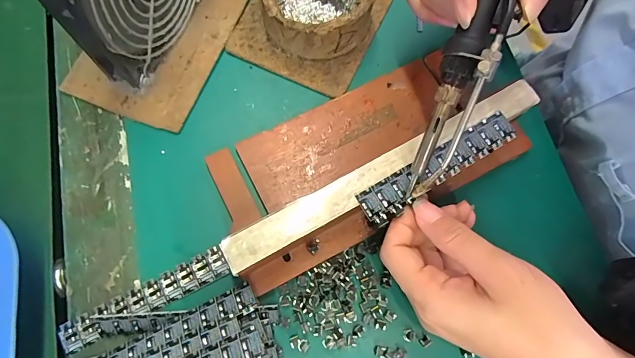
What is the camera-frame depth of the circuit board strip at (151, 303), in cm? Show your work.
Opposite edges: (64, 351), (226, 259)
Actual size across the line of sight ≈ 11.8 cm
Size in the image = √((226 − 64)² + (351 − 259)²) = 186 px
Focal length ≈ 380 px
Distance from the camera = focal length × actual size ÷ size in the image = 380 × 11.8 ÷ 186 = 24.1 cm
